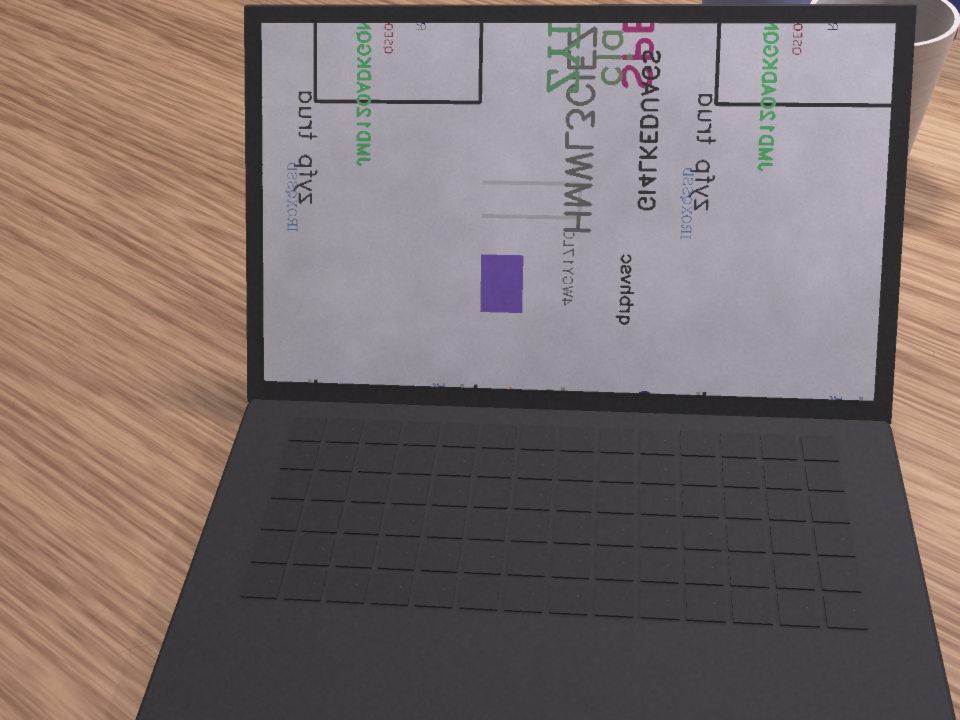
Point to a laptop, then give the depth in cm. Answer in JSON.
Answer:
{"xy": [566, 373], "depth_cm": 59.4}

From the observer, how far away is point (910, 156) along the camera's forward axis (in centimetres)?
77.7

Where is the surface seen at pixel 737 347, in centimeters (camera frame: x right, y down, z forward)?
(12.5, -0.6, 58.4)

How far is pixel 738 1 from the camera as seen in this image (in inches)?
32.03

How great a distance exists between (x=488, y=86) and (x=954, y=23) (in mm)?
303

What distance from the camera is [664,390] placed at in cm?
59.0

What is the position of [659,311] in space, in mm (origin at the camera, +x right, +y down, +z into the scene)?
(87, -24, 586)

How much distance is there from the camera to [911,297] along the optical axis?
0.669 m

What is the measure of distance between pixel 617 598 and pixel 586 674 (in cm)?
3.9

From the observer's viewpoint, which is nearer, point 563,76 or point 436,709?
point 436,709

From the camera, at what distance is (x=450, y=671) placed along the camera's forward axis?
486 mm

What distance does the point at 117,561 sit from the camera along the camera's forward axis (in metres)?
0.553

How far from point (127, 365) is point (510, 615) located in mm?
276

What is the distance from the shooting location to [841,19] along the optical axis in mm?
560

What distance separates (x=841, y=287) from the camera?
22.63 inches

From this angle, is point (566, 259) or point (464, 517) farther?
point (566, 259)

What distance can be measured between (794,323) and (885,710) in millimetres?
192
